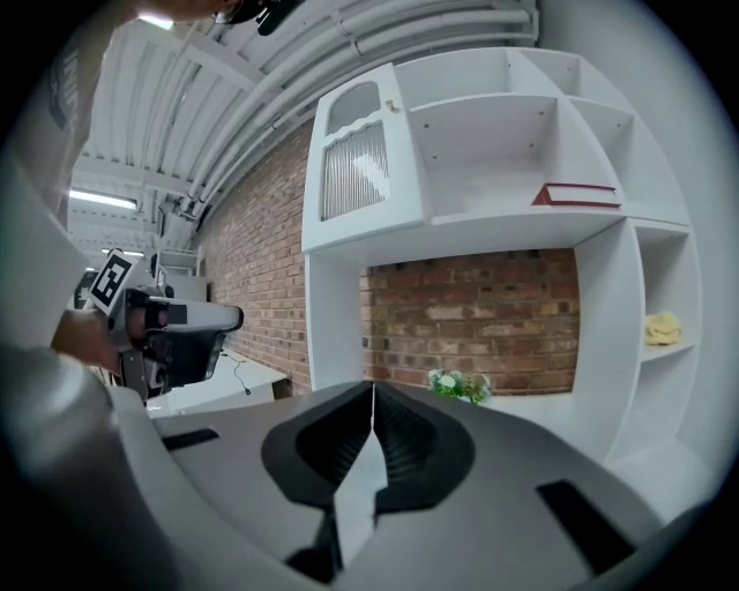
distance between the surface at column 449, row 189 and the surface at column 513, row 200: 19.8 cm
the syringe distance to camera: No syringe in view
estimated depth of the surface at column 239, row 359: 107.8 cm
